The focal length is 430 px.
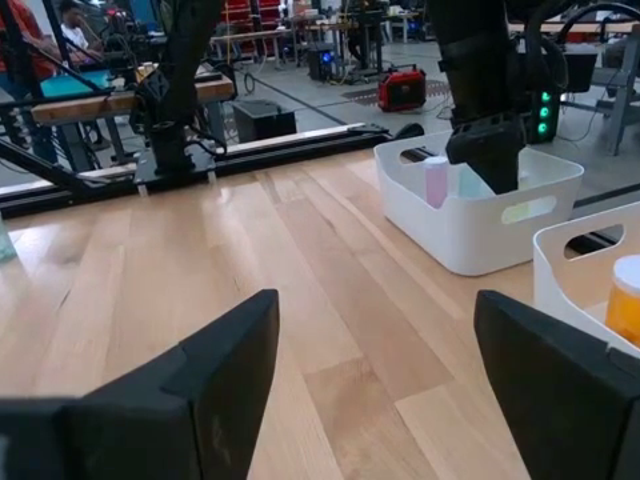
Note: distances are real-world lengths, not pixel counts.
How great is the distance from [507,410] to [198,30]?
587mm

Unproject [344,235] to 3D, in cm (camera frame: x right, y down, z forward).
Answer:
(2.9, -0.5, 49.9)

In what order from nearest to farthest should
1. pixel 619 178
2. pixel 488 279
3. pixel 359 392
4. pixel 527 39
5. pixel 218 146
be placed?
1. pixel 359 392
2. pixel 527 39
3. pixel 488 279
4. pixel 218 146
5. pixel 619 178

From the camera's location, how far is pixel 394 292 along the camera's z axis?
0.387m

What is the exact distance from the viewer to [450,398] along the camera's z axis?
10.94 inches

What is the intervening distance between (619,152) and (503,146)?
2.834 meters

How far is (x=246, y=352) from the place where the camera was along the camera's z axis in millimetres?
82

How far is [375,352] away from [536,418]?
0.251 metres

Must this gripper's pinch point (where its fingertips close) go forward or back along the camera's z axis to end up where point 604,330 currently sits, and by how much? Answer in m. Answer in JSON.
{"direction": "forward", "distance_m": 0.131}

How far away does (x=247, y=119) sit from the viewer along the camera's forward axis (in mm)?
2089

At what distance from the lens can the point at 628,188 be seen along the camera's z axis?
2.090m

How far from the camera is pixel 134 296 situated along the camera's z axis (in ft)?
1.407

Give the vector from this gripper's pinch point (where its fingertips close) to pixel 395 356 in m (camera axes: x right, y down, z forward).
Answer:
(0.041, 0.067, 0.209)

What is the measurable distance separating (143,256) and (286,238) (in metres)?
0.164

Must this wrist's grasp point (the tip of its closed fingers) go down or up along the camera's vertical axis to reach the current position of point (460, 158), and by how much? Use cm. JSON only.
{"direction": "up", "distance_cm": 8.3}

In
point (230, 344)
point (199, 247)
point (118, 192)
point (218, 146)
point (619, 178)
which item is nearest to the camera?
point (230, 344)

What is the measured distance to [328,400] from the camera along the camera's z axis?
287 mm

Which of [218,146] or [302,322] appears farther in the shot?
[218,146]

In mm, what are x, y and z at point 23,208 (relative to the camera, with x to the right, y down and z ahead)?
(-436, -46, 650)

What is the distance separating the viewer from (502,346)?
0.089m

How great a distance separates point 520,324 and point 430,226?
0.339 m

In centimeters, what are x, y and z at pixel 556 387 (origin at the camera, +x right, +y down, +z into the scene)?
(4.0, 2.5, 7.0)

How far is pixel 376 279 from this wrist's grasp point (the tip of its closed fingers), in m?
0.305

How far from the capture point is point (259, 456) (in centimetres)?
25.6

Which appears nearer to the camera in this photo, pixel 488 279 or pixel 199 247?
pixel 488 279

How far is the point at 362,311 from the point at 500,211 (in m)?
0.144

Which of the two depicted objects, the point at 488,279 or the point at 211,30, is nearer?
the point at 488,279
